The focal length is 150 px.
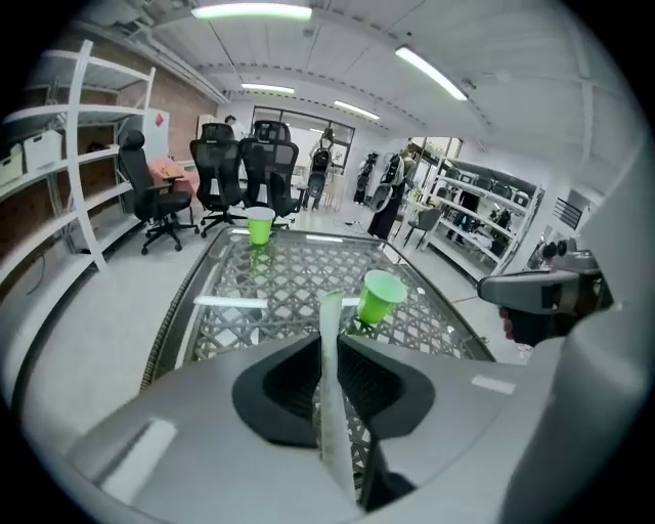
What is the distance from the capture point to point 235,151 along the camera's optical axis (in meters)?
1.109

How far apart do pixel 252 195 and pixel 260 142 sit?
0.479 m

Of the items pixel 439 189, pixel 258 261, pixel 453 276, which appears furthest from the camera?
pixel 439 189

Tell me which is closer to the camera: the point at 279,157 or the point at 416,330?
the point at 416,330

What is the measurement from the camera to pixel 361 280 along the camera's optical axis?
1.257ft

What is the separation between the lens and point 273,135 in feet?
3.109

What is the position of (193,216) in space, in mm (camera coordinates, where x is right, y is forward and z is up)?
(-1914, 1779, 611)

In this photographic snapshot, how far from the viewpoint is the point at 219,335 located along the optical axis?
7.40 inches

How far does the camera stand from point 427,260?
7.770 ft

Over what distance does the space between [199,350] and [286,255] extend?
0.286 meters

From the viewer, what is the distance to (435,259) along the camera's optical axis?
8.167 ft

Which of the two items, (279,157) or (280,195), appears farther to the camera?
(280,195)

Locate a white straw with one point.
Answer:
[330,353]

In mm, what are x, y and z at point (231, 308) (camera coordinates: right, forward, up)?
(-162, 232, -85)

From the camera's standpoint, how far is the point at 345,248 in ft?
1.659

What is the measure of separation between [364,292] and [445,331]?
24.6cm

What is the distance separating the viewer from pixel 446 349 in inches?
9.68

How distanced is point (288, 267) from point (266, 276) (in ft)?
0.196

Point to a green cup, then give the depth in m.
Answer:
[381, 298], 0.217 m
